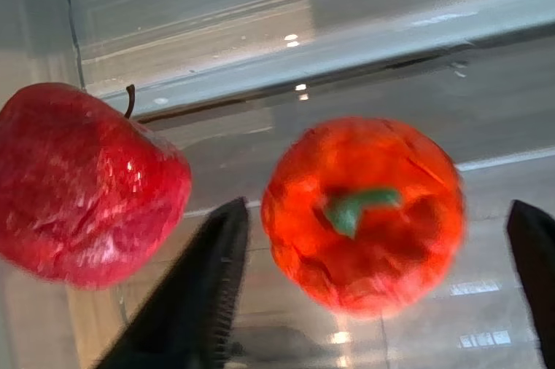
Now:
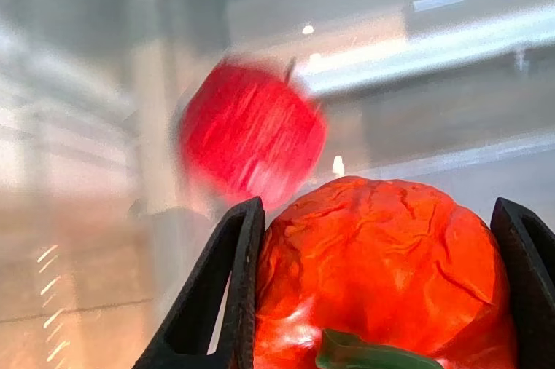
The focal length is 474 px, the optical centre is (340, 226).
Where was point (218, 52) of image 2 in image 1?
[74, 44]
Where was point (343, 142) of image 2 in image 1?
[251, 151]
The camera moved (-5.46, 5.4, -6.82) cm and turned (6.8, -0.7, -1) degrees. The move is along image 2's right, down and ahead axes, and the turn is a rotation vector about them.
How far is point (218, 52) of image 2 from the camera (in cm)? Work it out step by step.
Same point in image 1: (74, 44)
Lens distortion: small
Without the rotation = (74, 44) rotated by (-6.8, 0.7, 1) degrees = (94, 103)
Disparity in x = 94 - 218 = -124 px
Pixels from centre = 94 - 340 = -246 px
Depth = (focal length * move right - pixels from centre * move ahead) / disparity = (474 * (-5.46) - (-246) * (-6.82)) / (-124) = (-2588.04 - 1677.72) / (-124) = -4265.76 / (-124) = 34.4 cm
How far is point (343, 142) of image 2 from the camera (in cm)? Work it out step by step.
Same point in image 1: (251, 151)
Lens distortion: small
Without the rotation = (251, 151) rotated by (-6.8, 0.7, 1) degrees = (259, 206)
Disparity in x = 259 - 343 = -84 px
Pixels from centre = 259 - 340 = -81 px
Depth = (focal length * move right - pixels from centre * move ahead) / disparity = (474 * (-5.46) - (-81) * (-6.82)) / (-84) = (-2588.04 - 552.42) / (-84) = -3140.46 / (-84) = 37.4 cm
